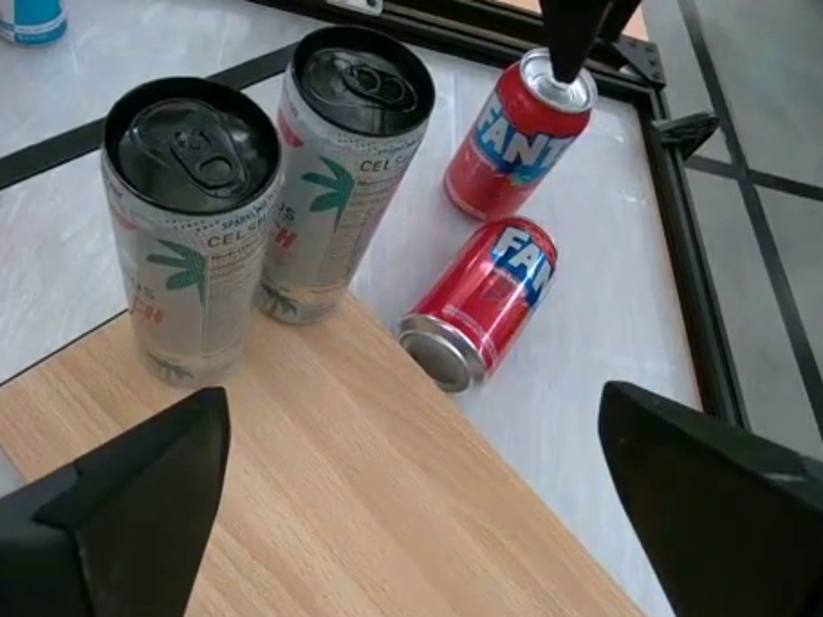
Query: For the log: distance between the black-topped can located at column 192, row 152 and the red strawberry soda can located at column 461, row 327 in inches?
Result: 8.0 inches
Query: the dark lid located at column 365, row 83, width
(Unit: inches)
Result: 2.1 inches
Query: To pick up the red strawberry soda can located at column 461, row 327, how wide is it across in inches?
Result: 2.3 inches
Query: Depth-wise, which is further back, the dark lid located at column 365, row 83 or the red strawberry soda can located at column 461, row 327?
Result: The red strawberry soda can
